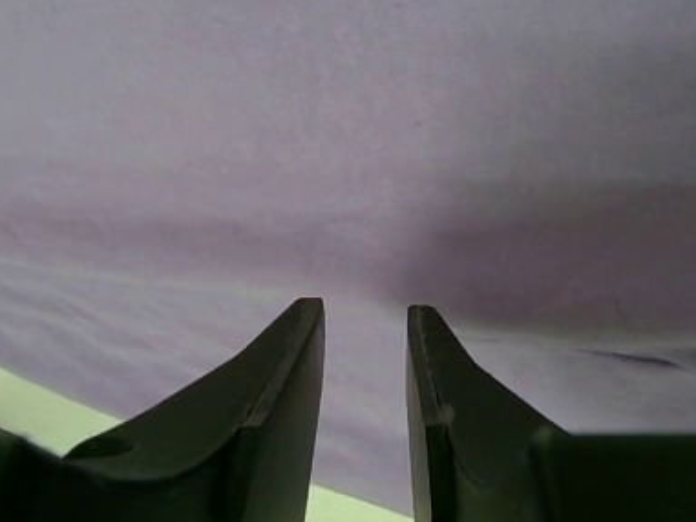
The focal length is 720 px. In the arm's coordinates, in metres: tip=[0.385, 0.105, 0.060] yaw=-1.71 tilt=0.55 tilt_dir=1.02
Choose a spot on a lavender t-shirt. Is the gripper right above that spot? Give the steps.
Lavender t-shirt: pixel (448, 68)
Where the gripper would land: (457, 211)
Offset right in the picture: about -0.004 m
Offset up in the picture: about 0.039 m
Picture right, in the arm's axes = (cos(yaw), sin(yaw)) = (cos(-1.71), sin(-1.71)) = (-0.139, -0.990)
Picture up, in the arm's axes = (-sin(yaw), cos(yaw)) = (0.990, -0.139)
Move = offset right * picture right + offset up * picture up = -0.004 * (-0.139, -0.990) + 0.039 * (0.990, -0.139) = (0.039, -0.001) m
Goal = tip + move = (0.385, 0.105) + (0.039, -0.001) = (0.424, 0.104) m
Distance to move = sqrt(0.039^2 + (-0.001)^2) = 0.039 m
Lined up (within 0.02 m)? 0.039 >= 0.02, so no
